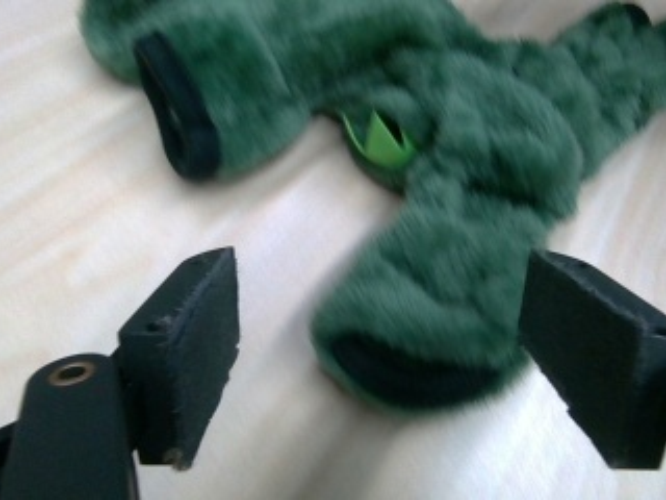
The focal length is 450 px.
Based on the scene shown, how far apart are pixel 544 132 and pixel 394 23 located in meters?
0.071

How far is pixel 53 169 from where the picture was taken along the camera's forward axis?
17.2 cm

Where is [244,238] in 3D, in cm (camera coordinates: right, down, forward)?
(-3.2, -0.4, 16.4)

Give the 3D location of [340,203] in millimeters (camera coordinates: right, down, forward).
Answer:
(3, -18, 175)

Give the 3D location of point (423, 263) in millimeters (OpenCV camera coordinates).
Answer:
(27, 4, 136)

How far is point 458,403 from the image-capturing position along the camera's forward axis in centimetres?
12.7

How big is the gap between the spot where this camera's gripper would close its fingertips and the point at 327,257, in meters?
0.052

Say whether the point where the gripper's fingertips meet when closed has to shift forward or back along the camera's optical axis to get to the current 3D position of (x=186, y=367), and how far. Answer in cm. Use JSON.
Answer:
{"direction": "back", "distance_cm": 4.2}

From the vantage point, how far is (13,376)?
0.134 m

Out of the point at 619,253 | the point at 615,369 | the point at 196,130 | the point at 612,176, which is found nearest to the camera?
the point at 615,369

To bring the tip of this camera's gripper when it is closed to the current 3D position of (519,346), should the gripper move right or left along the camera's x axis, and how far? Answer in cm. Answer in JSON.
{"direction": "right", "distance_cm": 3.8}

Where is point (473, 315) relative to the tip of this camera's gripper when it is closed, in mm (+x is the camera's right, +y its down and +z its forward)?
(28, 11, 14)

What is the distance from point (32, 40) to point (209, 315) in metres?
0.202

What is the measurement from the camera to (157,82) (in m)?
0.153

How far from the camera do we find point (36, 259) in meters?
0.153

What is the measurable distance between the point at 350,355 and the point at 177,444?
6.4 centimetres

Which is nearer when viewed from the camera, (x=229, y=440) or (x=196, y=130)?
(x=229, y=440)

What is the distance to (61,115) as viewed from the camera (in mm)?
186

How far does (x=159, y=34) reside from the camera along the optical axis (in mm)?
155

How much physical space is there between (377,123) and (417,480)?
4.79 inches

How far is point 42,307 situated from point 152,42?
94 millimetres

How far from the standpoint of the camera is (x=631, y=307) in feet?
0.232

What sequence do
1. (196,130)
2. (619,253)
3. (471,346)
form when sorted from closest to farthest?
1. (471,346)
2. (196,130)
3. (619,253)

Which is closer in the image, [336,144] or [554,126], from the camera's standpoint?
[554,126]

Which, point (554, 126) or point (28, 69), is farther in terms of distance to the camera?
point (28, 69)

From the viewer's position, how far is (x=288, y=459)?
12.9 cm

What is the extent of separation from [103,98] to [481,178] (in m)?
0.159
